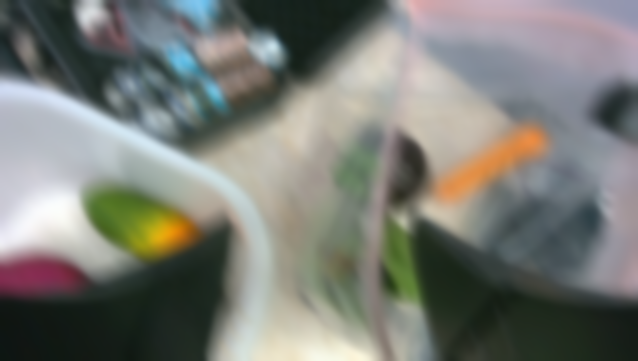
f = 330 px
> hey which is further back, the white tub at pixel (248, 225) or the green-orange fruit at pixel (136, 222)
the green-orange fruit
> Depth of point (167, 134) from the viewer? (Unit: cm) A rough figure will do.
35 cm
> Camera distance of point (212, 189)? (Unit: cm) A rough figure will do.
25 cm
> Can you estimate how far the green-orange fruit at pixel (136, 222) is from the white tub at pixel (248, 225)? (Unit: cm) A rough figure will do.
13 cm
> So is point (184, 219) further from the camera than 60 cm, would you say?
no
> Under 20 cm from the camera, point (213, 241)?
yes
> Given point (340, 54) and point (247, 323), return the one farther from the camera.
point (340, 54)
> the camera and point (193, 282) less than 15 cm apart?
yes
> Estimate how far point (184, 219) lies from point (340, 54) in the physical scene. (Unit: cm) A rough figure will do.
27 cm
